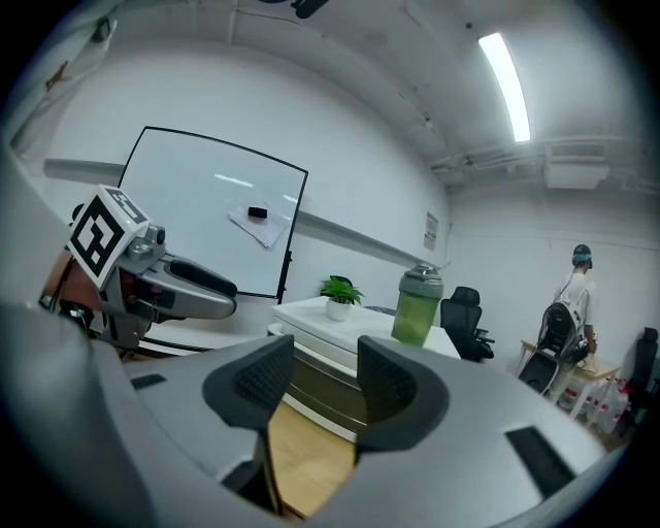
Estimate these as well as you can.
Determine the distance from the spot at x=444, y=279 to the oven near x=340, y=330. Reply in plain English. Around 3.145 meters, point to point.
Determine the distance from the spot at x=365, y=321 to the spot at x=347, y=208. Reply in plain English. Around 1.211 meters, point to point.
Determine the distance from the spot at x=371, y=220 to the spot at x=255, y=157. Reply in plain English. Around 1.203 meters, point to point.
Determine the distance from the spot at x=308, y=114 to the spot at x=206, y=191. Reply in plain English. Around 1.137 meters, point to point.
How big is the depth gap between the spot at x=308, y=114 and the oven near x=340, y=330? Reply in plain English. Close to 0.818 meters.
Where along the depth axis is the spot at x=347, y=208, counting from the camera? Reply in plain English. It's 1.401 meters away.
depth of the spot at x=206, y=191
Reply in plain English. 0.710 meters from the camera.
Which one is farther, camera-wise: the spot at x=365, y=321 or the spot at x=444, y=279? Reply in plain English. The spot at x=444, y=279 is the farther one.
